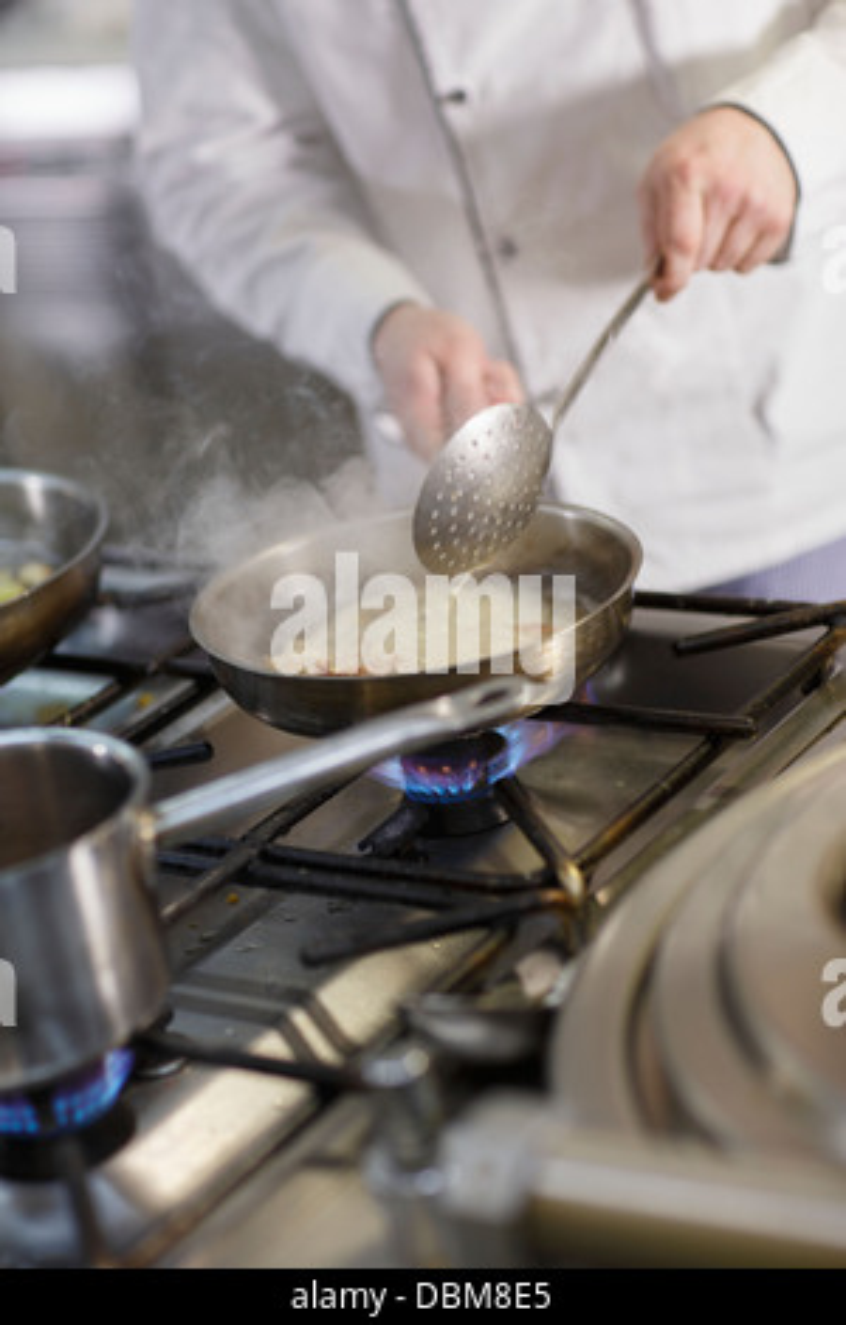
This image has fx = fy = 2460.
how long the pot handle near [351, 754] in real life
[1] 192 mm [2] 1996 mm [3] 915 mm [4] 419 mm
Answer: [1] 192 mm
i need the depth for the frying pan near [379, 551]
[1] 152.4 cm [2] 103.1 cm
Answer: [1] 152.4 cm
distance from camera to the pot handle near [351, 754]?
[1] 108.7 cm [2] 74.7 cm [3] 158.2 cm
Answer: [1] 108.7 cm
